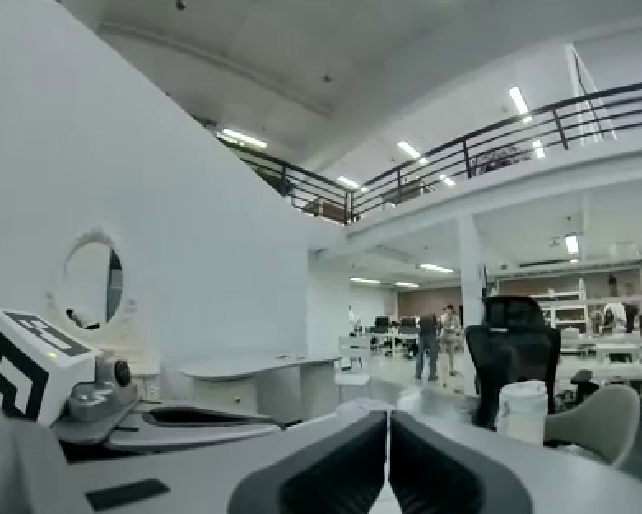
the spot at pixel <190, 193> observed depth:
2.0 m
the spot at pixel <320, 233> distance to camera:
4.8 m
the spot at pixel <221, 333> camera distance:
1.9 m
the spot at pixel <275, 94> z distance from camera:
5.1 m
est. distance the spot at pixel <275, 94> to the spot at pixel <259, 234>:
4.4 m
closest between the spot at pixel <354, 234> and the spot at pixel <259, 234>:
the spot at pixel <259, 234>
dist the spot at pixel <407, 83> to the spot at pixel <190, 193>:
4.3 m
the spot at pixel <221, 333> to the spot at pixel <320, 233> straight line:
3.2 m
